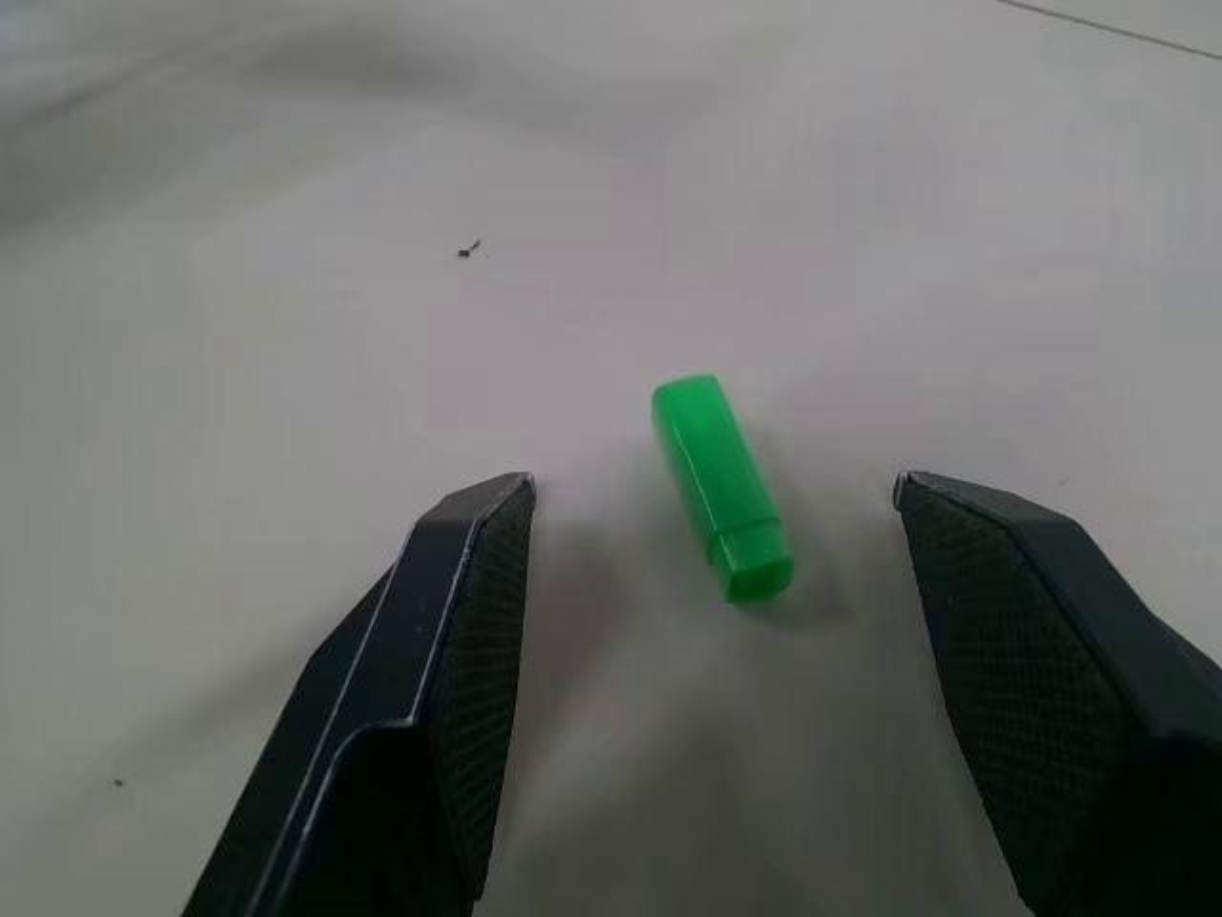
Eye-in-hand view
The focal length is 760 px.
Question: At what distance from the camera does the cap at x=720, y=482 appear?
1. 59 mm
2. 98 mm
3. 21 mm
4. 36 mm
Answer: 2

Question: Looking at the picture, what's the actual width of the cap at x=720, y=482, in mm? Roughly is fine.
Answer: 10 mm

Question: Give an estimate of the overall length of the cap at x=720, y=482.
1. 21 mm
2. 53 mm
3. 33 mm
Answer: 3

